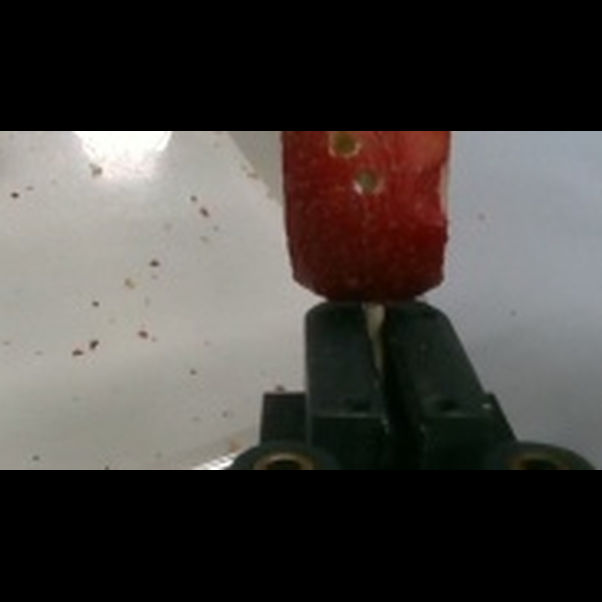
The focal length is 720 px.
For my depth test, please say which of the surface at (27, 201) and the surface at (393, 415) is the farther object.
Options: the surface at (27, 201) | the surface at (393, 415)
the surface at (27, 201)
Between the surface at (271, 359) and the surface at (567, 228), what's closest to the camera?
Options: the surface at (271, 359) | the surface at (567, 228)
the surface at (271, 359)
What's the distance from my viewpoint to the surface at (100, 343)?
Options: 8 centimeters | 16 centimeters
16 centimeters
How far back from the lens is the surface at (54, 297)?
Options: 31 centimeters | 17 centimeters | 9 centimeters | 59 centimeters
17 centimeters
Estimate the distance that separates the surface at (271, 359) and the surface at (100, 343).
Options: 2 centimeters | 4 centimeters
4 centimeters
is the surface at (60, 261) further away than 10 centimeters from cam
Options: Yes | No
Yes
